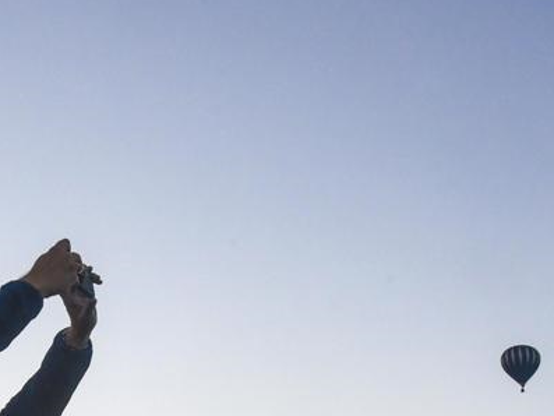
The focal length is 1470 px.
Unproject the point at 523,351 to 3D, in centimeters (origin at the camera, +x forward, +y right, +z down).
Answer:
(2278, 376, 220)

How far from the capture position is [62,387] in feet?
12.5

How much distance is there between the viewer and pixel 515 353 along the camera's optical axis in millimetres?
22794

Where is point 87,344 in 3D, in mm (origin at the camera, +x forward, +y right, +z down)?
(3839, -498, 357)

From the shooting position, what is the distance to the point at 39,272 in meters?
3.37

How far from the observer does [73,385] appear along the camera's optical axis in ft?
12.6

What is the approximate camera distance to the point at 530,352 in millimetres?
22750

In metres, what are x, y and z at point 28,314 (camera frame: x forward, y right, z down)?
(3.28, -0.56, 0.24)

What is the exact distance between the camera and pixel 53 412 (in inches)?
150

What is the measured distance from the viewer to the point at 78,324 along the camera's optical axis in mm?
3738

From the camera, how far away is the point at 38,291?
10.9 ft

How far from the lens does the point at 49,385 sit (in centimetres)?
381
